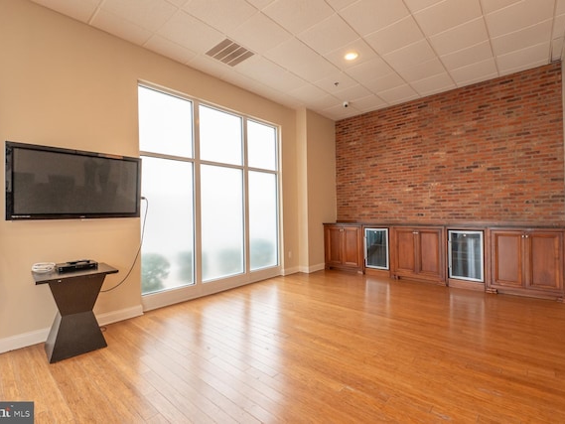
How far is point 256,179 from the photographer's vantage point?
557 centimetres

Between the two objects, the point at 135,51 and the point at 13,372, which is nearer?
the point at 13,372

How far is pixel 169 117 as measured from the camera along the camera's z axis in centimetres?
424

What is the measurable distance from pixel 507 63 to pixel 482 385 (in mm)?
4660

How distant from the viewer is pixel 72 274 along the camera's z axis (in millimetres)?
2726

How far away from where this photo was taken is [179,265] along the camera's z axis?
4268 mm

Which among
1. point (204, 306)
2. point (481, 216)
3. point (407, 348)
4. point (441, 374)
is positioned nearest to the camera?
point (441, 374)

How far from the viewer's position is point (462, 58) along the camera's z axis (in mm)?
4230

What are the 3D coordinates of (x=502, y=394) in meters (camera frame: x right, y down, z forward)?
(1.52, 1.26, 1.98)

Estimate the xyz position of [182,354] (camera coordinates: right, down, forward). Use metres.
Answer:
(-0.93, 1.33, 2.67)

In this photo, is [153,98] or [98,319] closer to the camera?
[98,319]

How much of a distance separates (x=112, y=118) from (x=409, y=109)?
5300 mm

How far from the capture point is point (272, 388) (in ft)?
6.97

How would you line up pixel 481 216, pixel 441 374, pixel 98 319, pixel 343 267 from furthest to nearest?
1. pixel 343 267
2. pixel 481 216
3. pixel 98 319
4. pixel 441 374

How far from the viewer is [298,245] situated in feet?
20.7

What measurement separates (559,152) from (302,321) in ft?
15.3

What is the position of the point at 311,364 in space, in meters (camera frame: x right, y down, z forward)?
(0.24, 1.30, 2.44)

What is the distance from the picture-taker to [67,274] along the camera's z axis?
8.94ft

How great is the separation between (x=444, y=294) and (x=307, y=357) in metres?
2.96

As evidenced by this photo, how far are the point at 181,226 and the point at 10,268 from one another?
190cm

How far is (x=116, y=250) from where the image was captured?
3576mm

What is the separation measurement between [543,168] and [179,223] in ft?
18.7

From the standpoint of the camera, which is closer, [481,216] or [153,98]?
[153,98]
